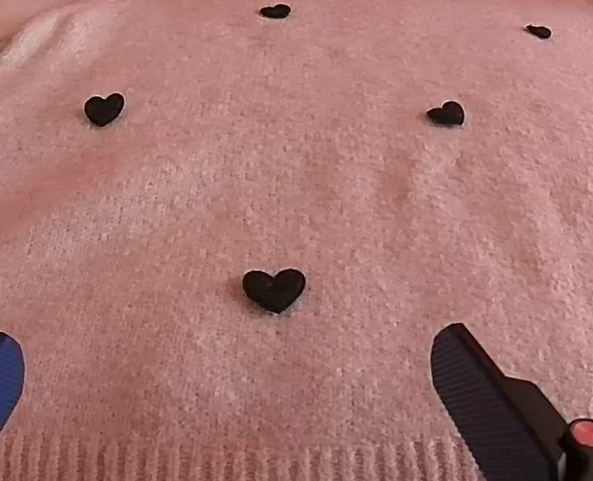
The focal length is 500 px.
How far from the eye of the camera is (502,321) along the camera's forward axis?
13.6 centimetres

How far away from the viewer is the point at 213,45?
229mm

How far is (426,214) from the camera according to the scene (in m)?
0.16

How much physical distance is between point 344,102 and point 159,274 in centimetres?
10.4

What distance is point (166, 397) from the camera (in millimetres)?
128

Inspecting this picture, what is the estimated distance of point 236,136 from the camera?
0.19 meters

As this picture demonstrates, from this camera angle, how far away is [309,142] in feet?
0.60

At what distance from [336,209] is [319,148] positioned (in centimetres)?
3.0

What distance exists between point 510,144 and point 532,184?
23 millimetres

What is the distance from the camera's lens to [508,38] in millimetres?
253

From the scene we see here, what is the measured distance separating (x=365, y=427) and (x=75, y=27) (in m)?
0.25

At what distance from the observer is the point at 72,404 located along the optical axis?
0.404 ft

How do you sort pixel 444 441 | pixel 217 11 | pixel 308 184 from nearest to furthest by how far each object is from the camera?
1. pixel 444 441
2. pixel 308 184
3. pixel 217 11

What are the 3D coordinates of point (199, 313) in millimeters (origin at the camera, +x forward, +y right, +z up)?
(144, -28, -22)

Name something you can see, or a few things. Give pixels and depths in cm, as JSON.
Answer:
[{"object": "pink sweater", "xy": [306, 185], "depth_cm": 16.9}]

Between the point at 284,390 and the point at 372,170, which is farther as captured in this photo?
the point at 372,170

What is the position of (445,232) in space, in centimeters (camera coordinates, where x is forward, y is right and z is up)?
(15.7, 4.8, 0.2)

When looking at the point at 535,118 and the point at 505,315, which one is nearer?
the point at 505,315
